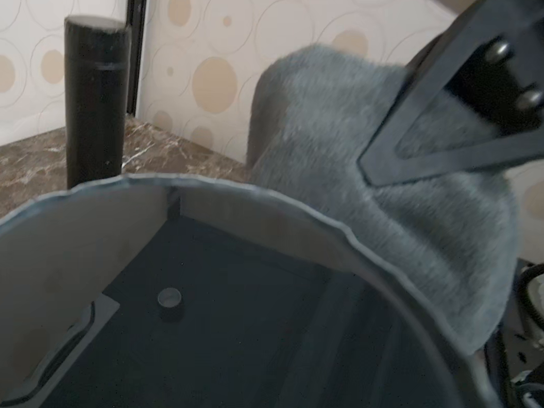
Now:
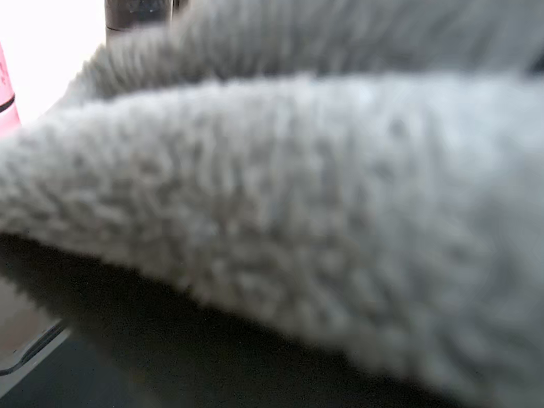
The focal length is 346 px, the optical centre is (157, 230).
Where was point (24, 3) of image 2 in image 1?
out of view
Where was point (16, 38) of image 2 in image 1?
out of view
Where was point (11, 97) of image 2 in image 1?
out of view
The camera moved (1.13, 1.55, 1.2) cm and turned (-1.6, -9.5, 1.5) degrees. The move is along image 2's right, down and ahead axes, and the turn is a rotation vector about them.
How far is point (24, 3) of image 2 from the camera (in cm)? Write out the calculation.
In image 1: out of view, so can't triangulate
Depth: about 53.2 cm
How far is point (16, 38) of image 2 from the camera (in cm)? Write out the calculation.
In image 1: out of view, so can't triangulate
Depth: about 54.3 cm
